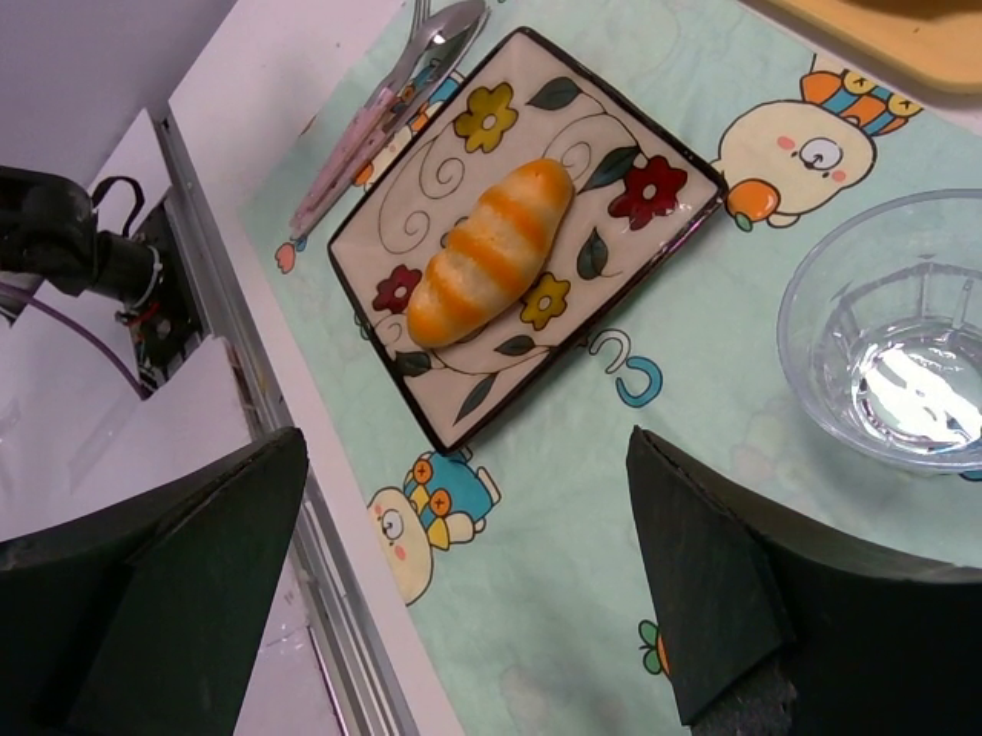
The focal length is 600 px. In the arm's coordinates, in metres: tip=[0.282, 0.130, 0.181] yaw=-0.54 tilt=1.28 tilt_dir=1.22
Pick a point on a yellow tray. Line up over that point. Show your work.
Yellow tray: at (929, 39)
Where the gripper would land: (665, 513)
Error right in the picture ≈ 0.142 m
Error up in the picture ≈ 0.201 m
Picture right, in the arm's axes = (cos(yaw), sin(yaw)) = (cos(-0.54), sin(-0.54)) = (0.858, -0.514)
Picture up, in the arm's axes = (-sin(yaw), cos(yaw)) = (0.514, 0.858)
Move = error right × picture right + error up × picture up = 0.142 × (0.858, -0.514) + 0.201 × (0.514, 0.858) = (0.225, 0.099) m
Goal = tip + move = (0.282, 0.130) + (0.225, 0.099) = (0.507, 0.229) m
Distance to move = √(0.225² + 0.099²) = 0.246 m
Lined up to begin with (within 0.02 m)? 0.246 ≥ 0.02, so no
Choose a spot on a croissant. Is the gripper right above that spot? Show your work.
Croissant: at (496, 253)
Where the gripper would land: (665, 513)
Error right in the picture ≈ -0.070 m
Error up in the picture ≈ 0.140 m
Picture right, in the arm's axes = (cos(yaw), sin(yaw)) = (cos(-0.54), sin(-0.54)) = (0.858, -0.514)
Picture up, in the arm's axes = (-sin(yaw), cos(yaw)) = (0.514, 0.858)
Move = error right × picture right + error up × picture up = -0.070 × (0.858, -0.514) + 0.140 × (0.514, 0.858) = (0.012, 0.156) m
Goal = tip + move = (0.282, 0.130) + (0.012, 0.156) = (0.294, 0.286) m
Distance to move = √(0.012² + 0.156²) = 0.156 m
Lined up (within 0.02 m)? 0.156 ≥ 0.02, so no
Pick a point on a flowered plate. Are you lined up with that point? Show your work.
Flowered plate: at (530, 103)
Where the gripper would land: (665, 513)
Error right in the picture ≈ -0.060 m
Error up in the picture ≈ 0.259 m
Picture right, in the arm's axes = (cos(yaw), sin(yaw)) = (cos(-0.54), sin(-0.54)) = (0.858, -0.514)
Picture up, in the arm's axes = (-sin(yaw), cos(yaw)) = (0.514, 0.858)
Move = error right × picture right + error up × picture up = -0.060 × (0.858, -0.514) + 0.259 × (0.514, 0.858) = (0.082, 0.253) m
Goal = tip + move = (0.282, 0.130) + (0.082, 0.253) = (0.364, 0.383) m
Distance to move = √(0.082² + 0.253²) = 0.266 m
Lined up (within 0.02 m)? 0.266 ≥ 0.02, so no
